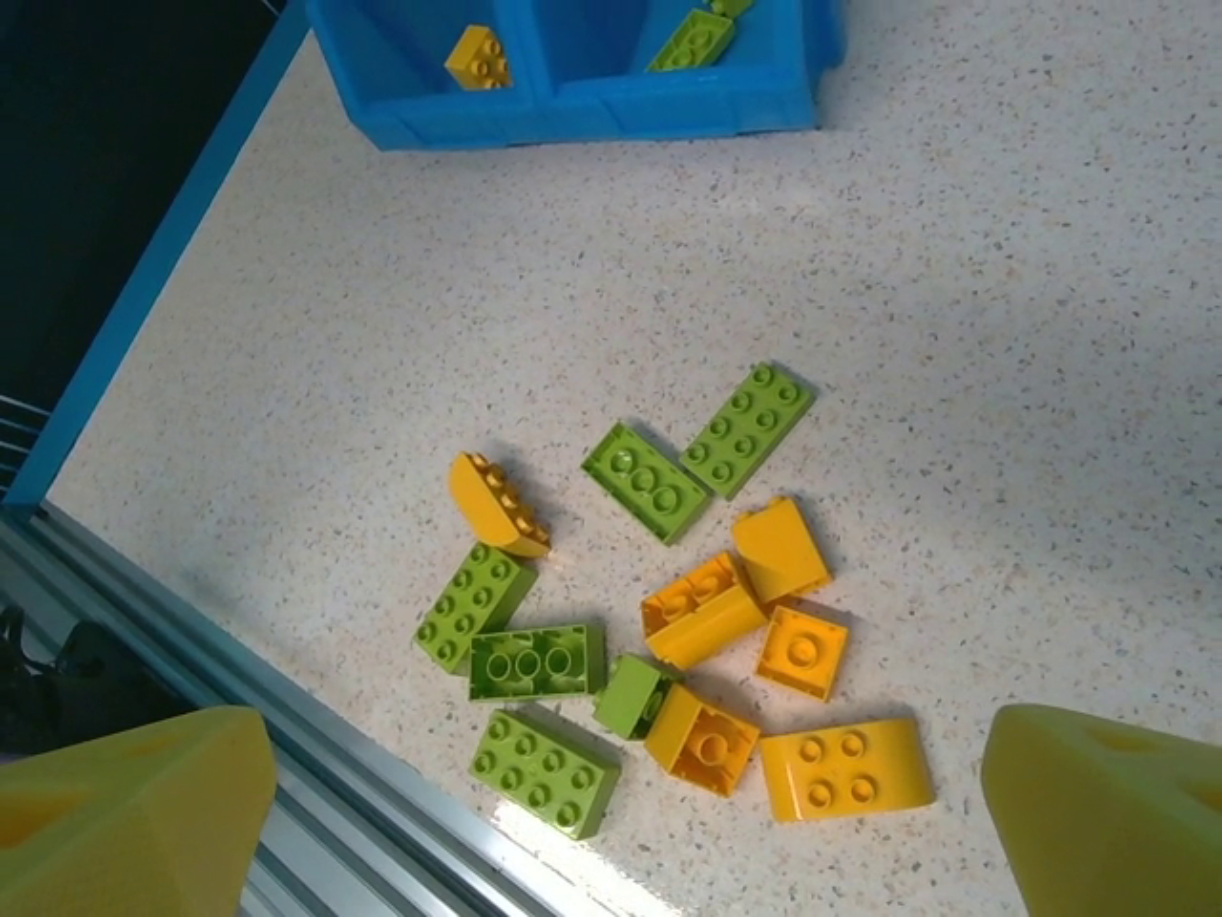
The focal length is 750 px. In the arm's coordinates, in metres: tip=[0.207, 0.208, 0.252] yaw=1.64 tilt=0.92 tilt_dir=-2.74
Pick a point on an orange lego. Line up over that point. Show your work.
Orange lego: at (701, 746)
Spot straight below the gripper: (860, 759)
Offset right in the image ≈ -0.062 m
Offset up in the image ≈ 0.006 m
Image right, in the arm's axes = (cos(yaw), sin(yaw)) = (cos(1.64), sin(1.64)) = (-0.069, 0.998)
Image up, in the arm's axes = (-sin(yaw), cos(yaw)) = (-0.998, -0.069)
Move = offset right × image right + offset up × image up = -0.062 × (-0.069, 0.998) + 0.006 × (-0.998, -0.069) = (-0.002, -0.062) m
Goal = tip + move = (0.207, 0.208) + (-0.002, -0.062) = (0.205, 0.146) m
Length of the move = √((-0.002)² + (-0.062)²) = 0.062 m
Lined up before the move (within 0.02 m)? 0.062 ≥ 0.02, so no
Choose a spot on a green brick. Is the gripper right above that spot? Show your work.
Green brick: at (531, 765)
Spot straight below the gripper: (860, 759)
Offset right in the image ≈ -0.143 m
Offset up in the image ≈ 0.000 m
Image right, in the arm's axes = (cos(yaw), sin(yaw)) = (cos(1.64), sin(1.64)) = (-0.069, 0.998)
Image up, in the arm's axes = (-sin(yaw), cos(yaw)) = (-0.998, -0.069)
Move = offset right × image right + offset up × image up = -0.143 × (-0.069, 0.998) + 0.000 × (-0.998, -0.069) = (0.010, -0.143) m
Goal = tip + move = (0.207, 0.208) + (0.010, -0.143) = (0.217, 0.065) m
Length of the move = √(0.010² + (-0.143)²) = 0.143 m
Lined up (within 0.02 m)? 0.143 ≥ 0.02, so no
